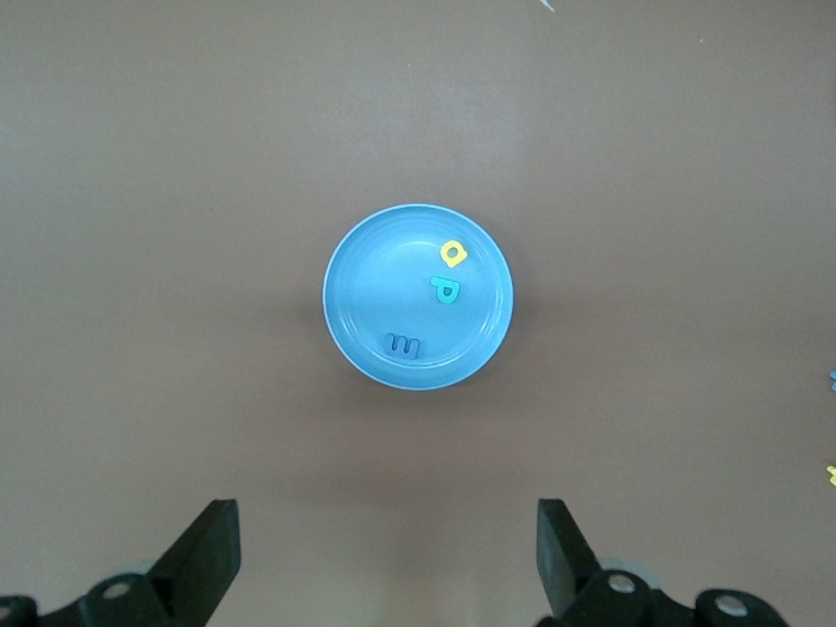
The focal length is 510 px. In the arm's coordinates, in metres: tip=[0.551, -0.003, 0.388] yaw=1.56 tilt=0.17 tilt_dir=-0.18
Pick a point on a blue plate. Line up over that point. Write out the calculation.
Blue plate: pixel (419, 288)
Where the gripper would land: (422, 283)
Error right in the image ≈ -0.003 m
Error up in the image ≈ -0.005 m
Image right, in the arm's axes = (cos(yaw), sin(yaw)) = (cos(1.56), sin(1.56)) = (0.011, 1.000)
Image up, in the arm's axes = (-sin(yaw), cos(yaw)) = (-1.000, 0.011)
Move = error right × image right + error up × image up = -0.003 × (0.011, 1.000) + (-0.005) × (-1.000, 0.011) = (0.005, -0.003) m
Target = tip + move = (0.551, -0.003) + (0.005, -0.003) = (0.556, -0.006) m
Length of the move = √(0.005² + (-0.003)²) = 0.006 m
Lined up before moving (within 0.02 m)? 0.006 < 0.02, so yes
